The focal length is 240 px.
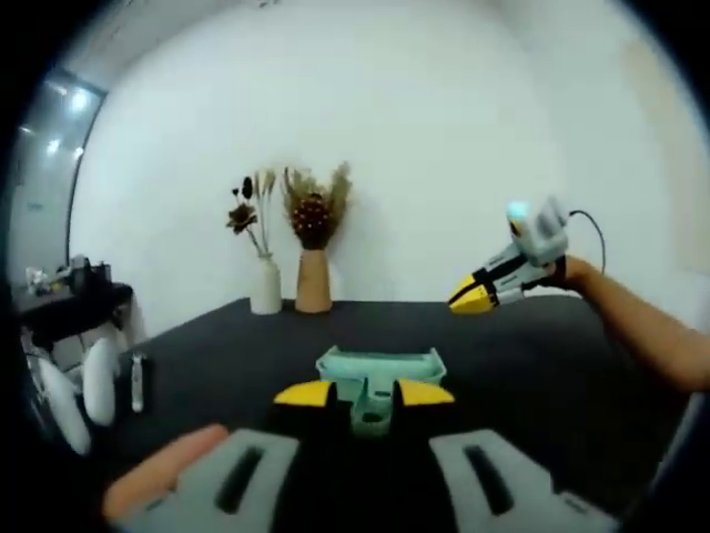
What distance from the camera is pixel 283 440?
54mm

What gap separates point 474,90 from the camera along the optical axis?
2.006ft

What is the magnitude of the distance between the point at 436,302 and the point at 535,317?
0.293 m

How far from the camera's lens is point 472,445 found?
4.8 centimetres

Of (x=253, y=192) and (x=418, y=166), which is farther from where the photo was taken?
(x=418, y=166)

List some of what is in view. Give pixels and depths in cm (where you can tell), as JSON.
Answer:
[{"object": "white wall", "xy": [422, 144], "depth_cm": 63.2}, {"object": "glass panel", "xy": [50, 133]}, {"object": "black desk", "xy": [533, 378], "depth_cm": 20.8}]

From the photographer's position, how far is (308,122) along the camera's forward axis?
24.34 inches

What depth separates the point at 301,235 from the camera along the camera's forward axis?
512 mm

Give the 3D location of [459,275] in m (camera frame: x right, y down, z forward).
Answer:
(0.286, 0.020, 0.670)

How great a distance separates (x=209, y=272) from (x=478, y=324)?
0.795m

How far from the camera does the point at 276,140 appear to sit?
0.621 metres

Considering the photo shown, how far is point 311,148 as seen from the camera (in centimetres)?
62.7

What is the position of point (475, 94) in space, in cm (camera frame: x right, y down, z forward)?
(40.7, -64.7, 61.3)

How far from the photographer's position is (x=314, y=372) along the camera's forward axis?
25.6cm

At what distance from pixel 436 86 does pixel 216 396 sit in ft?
3.212

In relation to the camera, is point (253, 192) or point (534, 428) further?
point (253, 192)

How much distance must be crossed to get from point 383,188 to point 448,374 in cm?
53.6

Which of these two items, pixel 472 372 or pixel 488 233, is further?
pixel 488 233
